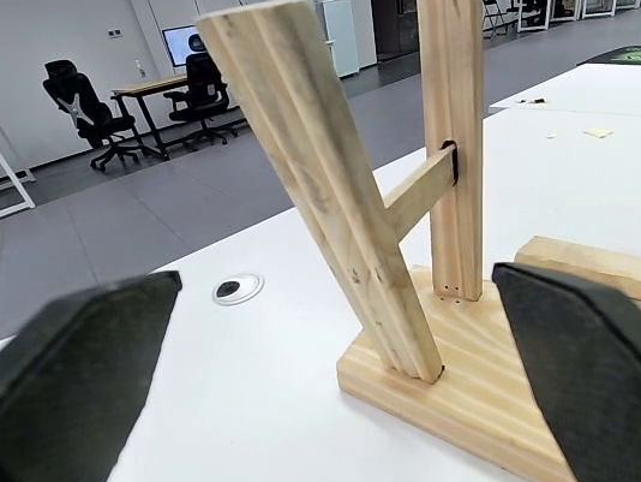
Q: distance between the surface at (447, 471) and the surface at (264, 73)? 233 millimetres
Q: distance between the surface at (288, 112) and the surface at (348, 189)? 39 millimetres
Q: distance between the surface at (564, 445) and the surface at (534, 261)? 300 millimetres
Which is closer: the surface at (534, 261), the surface at (447, 471)? The surface at (447, 471)
